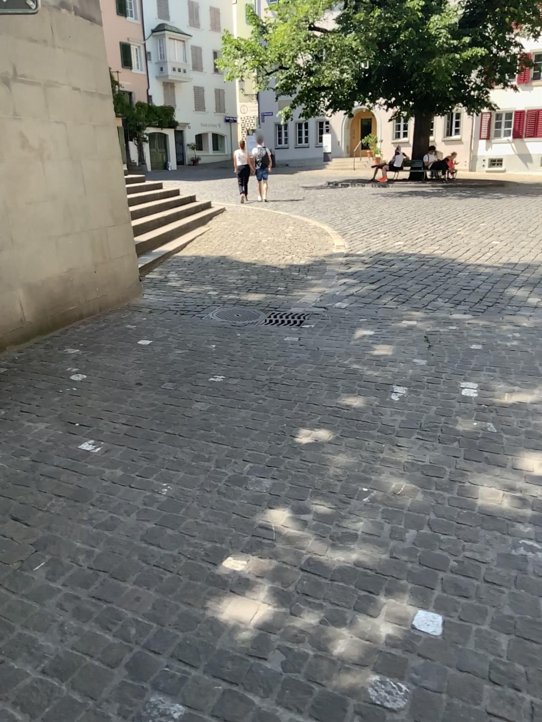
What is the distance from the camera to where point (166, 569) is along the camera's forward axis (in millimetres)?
2076

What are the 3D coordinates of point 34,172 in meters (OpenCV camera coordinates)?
(-1.86, -1.46, 4.68)

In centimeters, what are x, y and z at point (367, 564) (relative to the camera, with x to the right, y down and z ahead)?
(34, 73, 212)

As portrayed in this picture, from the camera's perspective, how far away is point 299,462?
111 inches

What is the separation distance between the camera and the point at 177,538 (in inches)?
88.5

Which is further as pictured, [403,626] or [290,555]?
[290,555]

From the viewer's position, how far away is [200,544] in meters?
2.22

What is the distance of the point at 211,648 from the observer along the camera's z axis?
1.74m

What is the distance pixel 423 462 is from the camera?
9.23ft

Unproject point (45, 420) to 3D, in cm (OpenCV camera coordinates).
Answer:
(-122, 33, 323)

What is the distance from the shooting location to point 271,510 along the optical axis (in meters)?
2.44

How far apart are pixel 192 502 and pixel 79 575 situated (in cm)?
57

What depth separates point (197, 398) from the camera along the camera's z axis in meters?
3.56

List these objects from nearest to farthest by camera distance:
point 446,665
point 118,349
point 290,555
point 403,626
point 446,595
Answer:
point 446,665
point 403,626
point 446,595
point 290,555
point 118,349

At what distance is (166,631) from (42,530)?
76 cm

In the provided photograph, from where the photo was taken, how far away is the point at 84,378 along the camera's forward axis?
385 cm

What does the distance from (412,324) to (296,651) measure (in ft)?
11.4

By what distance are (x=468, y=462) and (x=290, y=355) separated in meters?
1.70

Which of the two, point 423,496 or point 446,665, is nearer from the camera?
point 446,665

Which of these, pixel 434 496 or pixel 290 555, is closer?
pixel 290 555

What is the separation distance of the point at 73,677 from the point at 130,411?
1.82 meters

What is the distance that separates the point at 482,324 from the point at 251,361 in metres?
2.00

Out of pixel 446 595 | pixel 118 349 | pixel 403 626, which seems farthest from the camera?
pixel 118 349
